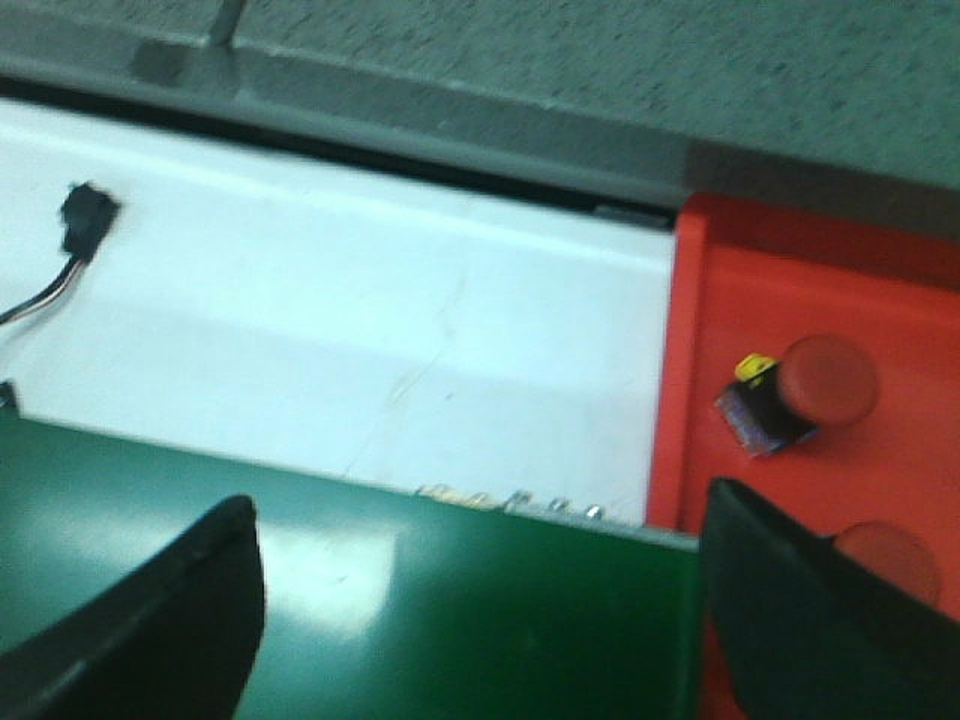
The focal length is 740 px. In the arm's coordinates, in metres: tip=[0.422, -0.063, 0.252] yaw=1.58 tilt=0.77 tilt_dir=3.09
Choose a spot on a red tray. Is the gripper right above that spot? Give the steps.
Red tray: pixel (768, 276)
Going straight down, the gripper lands at: (466, 614)
Error right in the picture ≈ 0.161 m
Error up in the picture ≈ 0.168 m
Picture right, in the arm's axes = (cos(yaw), sin(yaw)) = (cos(1.58), sin(1.58)) = (-0.009, 1.000)
Picture up, in the arm's axes = (-sin(yaw), cos(yaw)) = (-1.000, -0.009)
Move = error right * picture right + error up * picture up = 0.161 * (-0.009, 1.000) + 0.168 * (-1.000, -0.009) = (-0.169, 0.159) m
Goal = tip + move = (0.422, -0.063) + (-0.169, 0.159) = (0.253, 0.096) m
Distance to move = sqrt((-0.169)^2 + 0.159^2) = 0.232 m
Lined up (within 0.02 m)? 0.232 >= 0.02, so no
